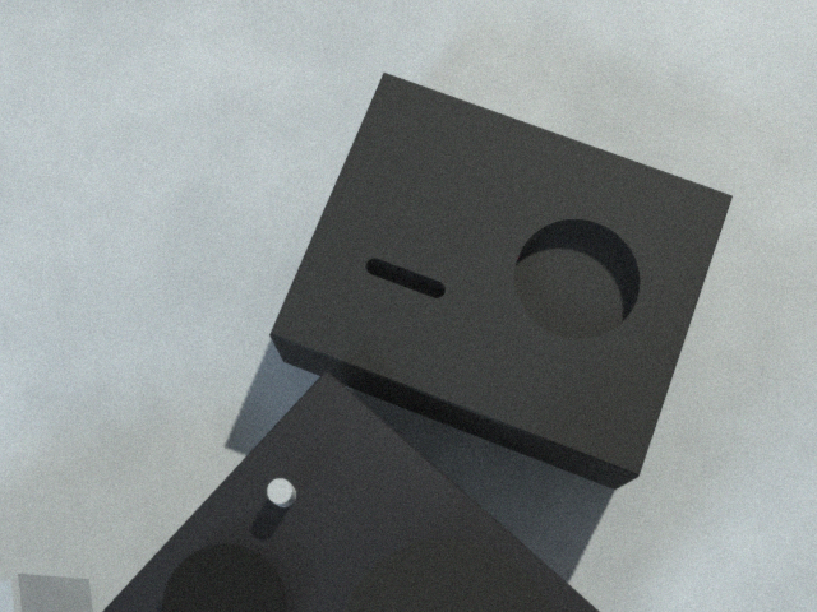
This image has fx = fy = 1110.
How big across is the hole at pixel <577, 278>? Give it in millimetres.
Roughly 31 millimeters
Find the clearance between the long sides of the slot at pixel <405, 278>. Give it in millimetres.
Roughly 4 millimeters
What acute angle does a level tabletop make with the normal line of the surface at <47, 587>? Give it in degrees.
Roughly 0°
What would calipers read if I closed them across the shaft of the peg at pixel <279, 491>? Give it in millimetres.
Roughly 5 millimeters
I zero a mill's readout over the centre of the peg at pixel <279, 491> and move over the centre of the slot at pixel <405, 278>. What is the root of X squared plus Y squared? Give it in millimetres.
Roughly 61 millimeters
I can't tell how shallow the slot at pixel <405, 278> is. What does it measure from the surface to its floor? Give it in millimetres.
Roughly 7 millimeters
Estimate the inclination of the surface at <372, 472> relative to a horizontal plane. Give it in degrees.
Roughly 0°
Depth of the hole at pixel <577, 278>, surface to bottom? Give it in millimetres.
Roughly 8 millimeters
